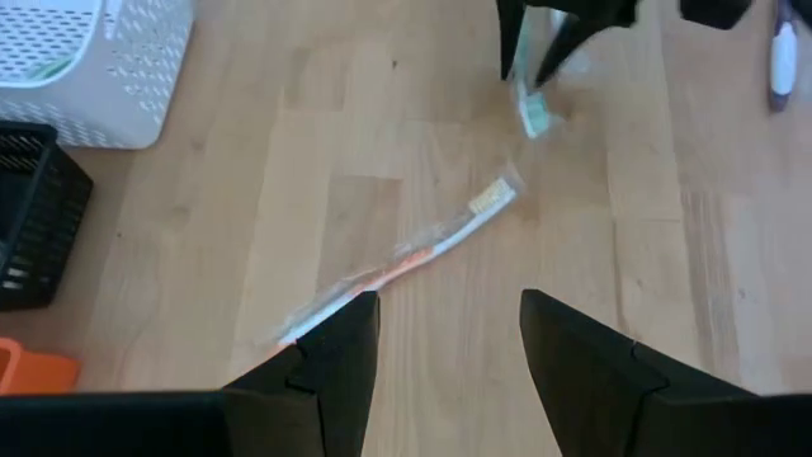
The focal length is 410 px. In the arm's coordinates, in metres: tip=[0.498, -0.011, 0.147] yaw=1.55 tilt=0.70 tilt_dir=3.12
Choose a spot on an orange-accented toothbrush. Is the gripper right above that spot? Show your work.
Orange-accented toothbrush: at (406, 265)
Spot straight below the gripper: (427, 347)
Offset right in the picture: about -0.012 m
Offset up in the picture: about 0.049 m
Picture right, in the arm's axes = (cos(yaw), sin(yaw)) = (cos(1.55), sin(1.55)) = (0.021, 1.000)
Picture up, in the arm's axes = (-sin(yaw), cos(yaw)) = (-1.000, 0.021)
Move = offset right * picture right + offset up * picture up = -0.012 * (0.021, 1.000) + 0.049 * (-1.000, 0.021) = (-0.049, -0.011) m
Target = tip + move = (0.498, -0.011) + (-0.049, -0.011) = (0.449, -0.022) m
Distance to move = sqrt((-0.049)^2 + (-0.011)^2) = 0.050 m
Lined up (within 0.02 m)? 0.050 >= 0.02, so no
